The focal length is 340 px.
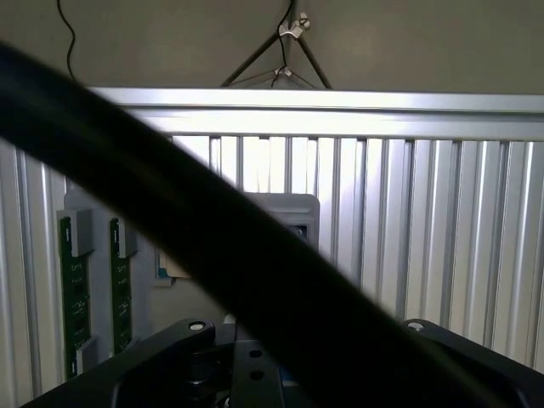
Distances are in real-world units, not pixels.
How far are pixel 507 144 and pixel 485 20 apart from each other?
116.7 centimetres

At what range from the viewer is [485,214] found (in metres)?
0.29

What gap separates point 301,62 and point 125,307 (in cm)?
90.7

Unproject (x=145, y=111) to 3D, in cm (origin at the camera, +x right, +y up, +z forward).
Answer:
(-10.4, 7.9, 27.4)

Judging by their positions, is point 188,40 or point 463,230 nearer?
point 463,230

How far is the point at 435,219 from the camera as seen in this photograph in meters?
0.29

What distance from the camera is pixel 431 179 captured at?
0.931 feet

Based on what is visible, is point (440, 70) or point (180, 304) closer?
point (180, 304)

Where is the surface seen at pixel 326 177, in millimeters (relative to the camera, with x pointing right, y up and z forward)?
(46, 26, 281)

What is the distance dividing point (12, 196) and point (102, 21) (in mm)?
1072

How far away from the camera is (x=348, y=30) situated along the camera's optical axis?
1.12 meters

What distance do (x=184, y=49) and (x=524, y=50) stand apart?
3.809ft

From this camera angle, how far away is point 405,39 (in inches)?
44.52

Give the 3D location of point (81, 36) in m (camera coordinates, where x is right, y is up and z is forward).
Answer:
(-0.630, 0.565, 1.094)

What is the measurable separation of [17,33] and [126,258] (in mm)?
1256

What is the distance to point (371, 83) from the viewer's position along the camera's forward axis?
3.708ft

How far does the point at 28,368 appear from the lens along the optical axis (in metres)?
0.29

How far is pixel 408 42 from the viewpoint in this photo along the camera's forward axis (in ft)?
3.71

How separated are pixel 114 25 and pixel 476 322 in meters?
1.28

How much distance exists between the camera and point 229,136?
0.28 m

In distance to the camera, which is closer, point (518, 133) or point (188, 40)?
point (518, 133)
